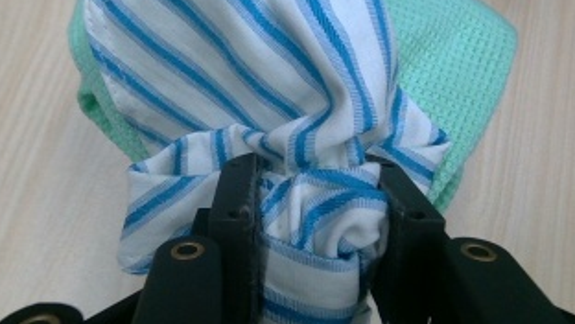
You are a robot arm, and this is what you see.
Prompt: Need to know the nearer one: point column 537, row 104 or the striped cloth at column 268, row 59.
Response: The striped cloth at column 268, row 59 is nearer.

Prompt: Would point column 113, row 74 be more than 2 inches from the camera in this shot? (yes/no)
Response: Yes

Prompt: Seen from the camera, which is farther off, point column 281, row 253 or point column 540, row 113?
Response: Point column 540, row 113 is the farther one.

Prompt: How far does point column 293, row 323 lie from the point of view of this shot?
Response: 3.2 inches from the camera.

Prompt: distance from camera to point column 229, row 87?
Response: Its depth is about 4.2 inches.

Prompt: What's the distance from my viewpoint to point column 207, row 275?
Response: Looks like 2.5 inches.

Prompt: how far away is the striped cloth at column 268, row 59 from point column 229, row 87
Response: Roughly 0.6 inches in a straight line.

